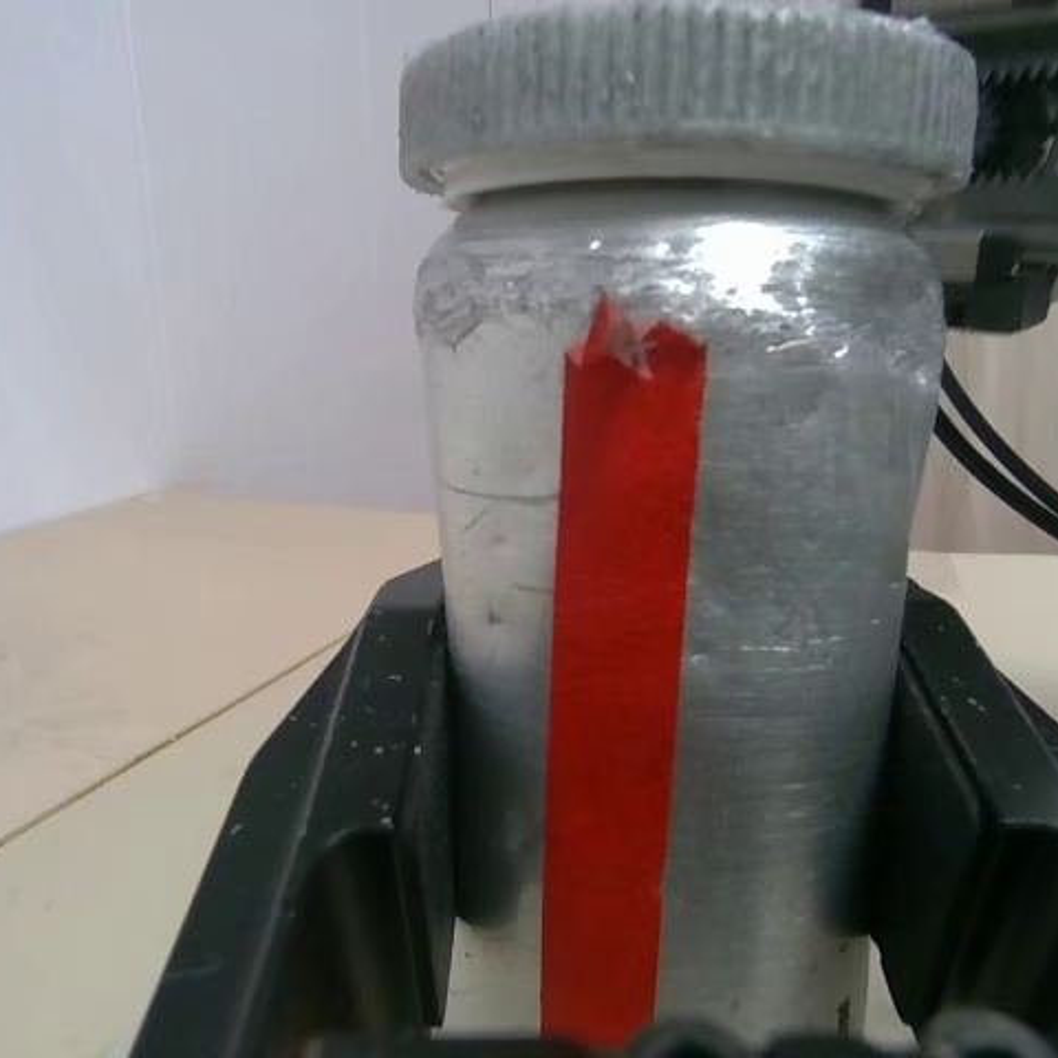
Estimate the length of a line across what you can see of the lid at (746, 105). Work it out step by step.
Physical span ≈ 4.2 cm
Edge pixels: (399, 104), (975, 107)
Span in pixels = √((975 − 399)² + (107 − 104)²) = 576 px
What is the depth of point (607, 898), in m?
0.065
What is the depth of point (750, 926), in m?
0.068
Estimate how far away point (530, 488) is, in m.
0.062
